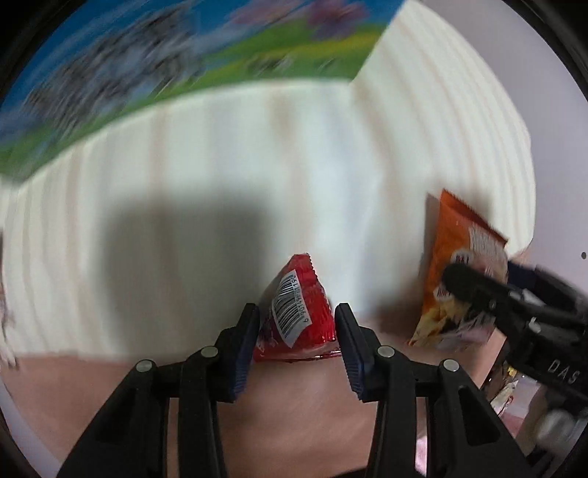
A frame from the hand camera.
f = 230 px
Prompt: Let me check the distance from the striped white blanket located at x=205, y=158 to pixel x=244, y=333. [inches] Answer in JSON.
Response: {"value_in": 3.9}

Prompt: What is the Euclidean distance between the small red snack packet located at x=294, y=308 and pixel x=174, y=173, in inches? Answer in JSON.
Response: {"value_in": 4.0}

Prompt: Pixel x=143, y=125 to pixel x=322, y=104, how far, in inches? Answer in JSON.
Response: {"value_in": 4.9}

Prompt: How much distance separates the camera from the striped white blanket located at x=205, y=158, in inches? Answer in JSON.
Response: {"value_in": 4.6}

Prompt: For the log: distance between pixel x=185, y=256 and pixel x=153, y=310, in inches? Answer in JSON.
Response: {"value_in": 1.6}

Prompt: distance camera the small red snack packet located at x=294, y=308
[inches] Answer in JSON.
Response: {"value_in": 4.0}

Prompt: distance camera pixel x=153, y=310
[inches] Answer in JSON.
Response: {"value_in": 4.4}

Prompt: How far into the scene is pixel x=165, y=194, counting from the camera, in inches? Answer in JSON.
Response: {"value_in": 4.5}

